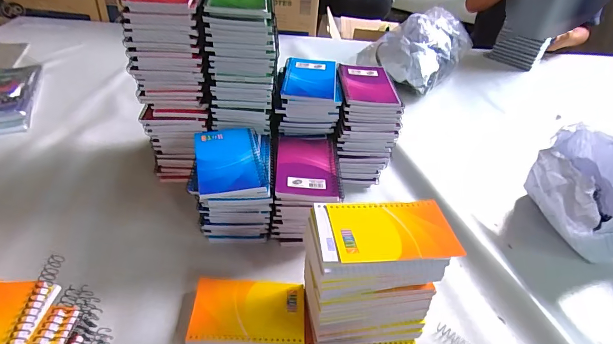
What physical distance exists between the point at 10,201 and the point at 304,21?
97.8cm

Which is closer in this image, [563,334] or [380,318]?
[380,318]

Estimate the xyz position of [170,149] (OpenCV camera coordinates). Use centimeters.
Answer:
(-21.9, -3.6, 59.9)

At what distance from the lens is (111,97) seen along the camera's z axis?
839mm

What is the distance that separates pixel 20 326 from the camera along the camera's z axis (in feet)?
0.97

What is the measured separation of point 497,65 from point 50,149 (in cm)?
126.1

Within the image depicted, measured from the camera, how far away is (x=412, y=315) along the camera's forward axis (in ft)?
1.41

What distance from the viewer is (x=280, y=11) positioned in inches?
46.92

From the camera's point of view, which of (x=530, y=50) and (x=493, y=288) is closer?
(x=493, y=288)

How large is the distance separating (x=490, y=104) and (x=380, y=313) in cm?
78.2

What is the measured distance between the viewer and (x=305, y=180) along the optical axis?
494mm

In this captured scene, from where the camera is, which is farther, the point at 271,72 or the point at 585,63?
the point at 585,63

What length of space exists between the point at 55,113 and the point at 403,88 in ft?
2.67

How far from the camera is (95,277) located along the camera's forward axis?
469 mm

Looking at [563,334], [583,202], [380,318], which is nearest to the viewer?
[380,318]

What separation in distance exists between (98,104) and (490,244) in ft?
2.69

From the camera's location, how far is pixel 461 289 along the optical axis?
516 mm

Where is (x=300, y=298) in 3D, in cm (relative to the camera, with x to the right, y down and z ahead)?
(-0.8, 15.7, 45.9)

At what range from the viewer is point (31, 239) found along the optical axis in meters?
0.51

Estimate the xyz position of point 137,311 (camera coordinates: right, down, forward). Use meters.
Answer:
(-0.203, 0.167, 0.444)

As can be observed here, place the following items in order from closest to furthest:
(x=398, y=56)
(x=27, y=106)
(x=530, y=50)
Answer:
(x=27, y=106)
(x=398, y=56)
(x=530, y=50)

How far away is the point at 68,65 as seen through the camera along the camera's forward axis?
2.969 feet

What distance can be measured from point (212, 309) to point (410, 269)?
0.23 metres
